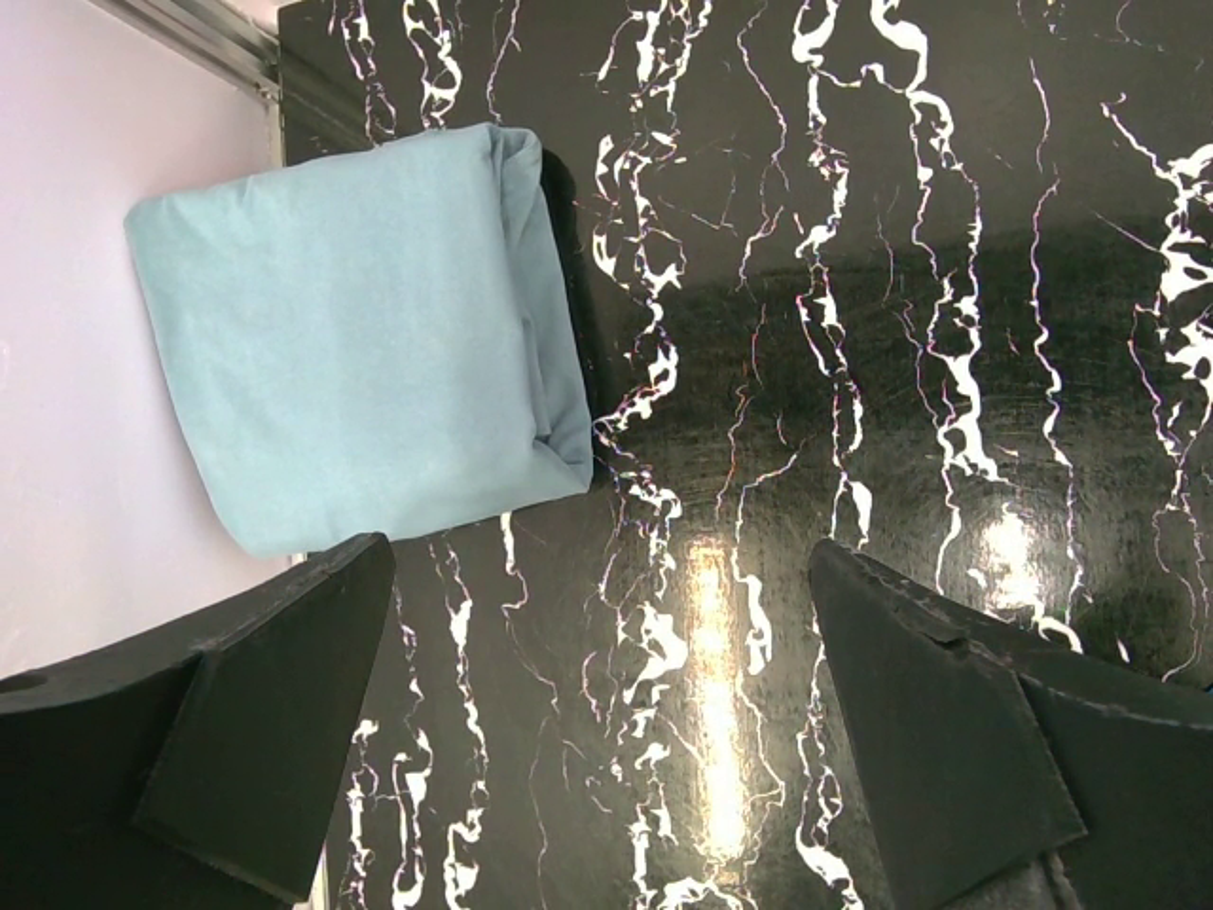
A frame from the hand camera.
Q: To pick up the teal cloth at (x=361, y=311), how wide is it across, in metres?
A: roughly 0.248 m
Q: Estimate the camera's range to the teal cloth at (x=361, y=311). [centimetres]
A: roughly 39.0 cm
